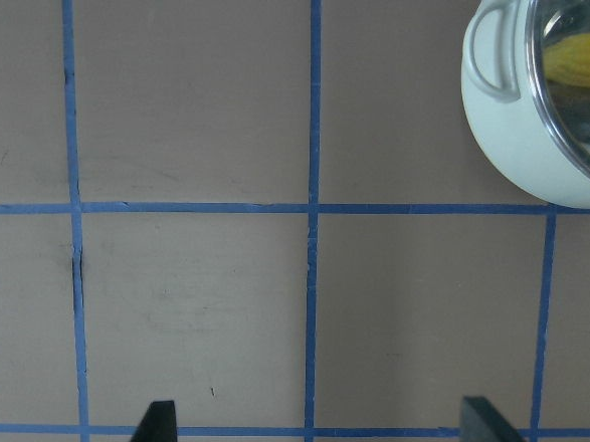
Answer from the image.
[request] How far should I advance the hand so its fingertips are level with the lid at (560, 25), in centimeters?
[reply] 25.6 centimeters
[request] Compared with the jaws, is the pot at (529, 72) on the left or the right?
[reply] right
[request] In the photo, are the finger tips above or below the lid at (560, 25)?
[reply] below
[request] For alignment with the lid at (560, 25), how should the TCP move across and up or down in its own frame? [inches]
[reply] right: 9.0 inches; up: 8.5 inches
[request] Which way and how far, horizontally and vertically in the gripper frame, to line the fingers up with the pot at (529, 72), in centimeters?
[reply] right: 16.0 centimeters; up: 15.7 centimeters
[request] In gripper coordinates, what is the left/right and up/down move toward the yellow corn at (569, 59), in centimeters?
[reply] right: 21.8 centimeters; up: 18.0 centimeters
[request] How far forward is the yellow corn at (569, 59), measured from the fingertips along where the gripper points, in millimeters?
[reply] 224 millimeters
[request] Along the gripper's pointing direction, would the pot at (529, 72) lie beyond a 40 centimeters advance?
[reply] no
